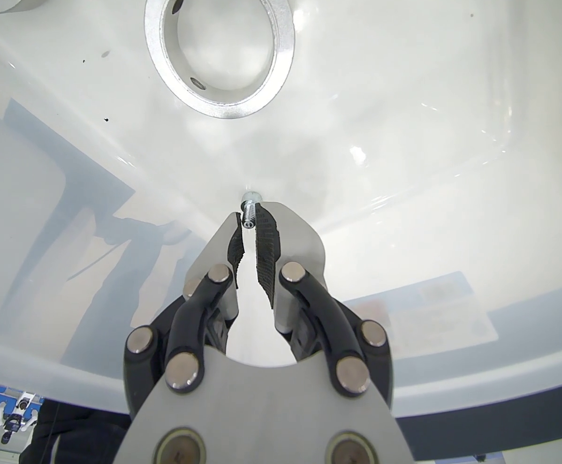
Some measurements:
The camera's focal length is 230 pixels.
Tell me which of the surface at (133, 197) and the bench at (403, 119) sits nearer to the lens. The bench at (403, 119)
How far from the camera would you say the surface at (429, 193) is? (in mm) Roughly 134 mm
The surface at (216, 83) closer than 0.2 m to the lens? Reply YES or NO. YES
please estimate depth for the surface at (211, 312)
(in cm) Roughly 7.6 cm
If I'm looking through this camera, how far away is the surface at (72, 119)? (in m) Roughly 0.092 m
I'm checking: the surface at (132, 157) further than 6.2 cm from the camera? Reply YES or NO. YES
